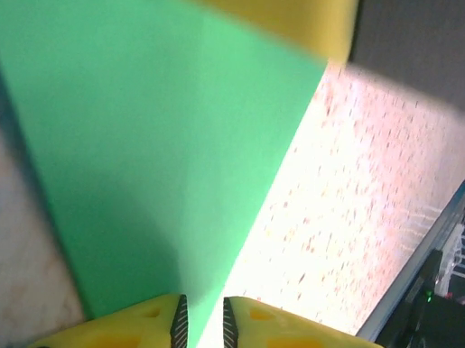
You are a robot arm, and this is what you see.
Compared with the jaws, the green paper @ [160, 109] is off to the left.
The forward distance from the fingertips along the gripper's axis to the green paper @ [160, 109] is 0.9 cm.
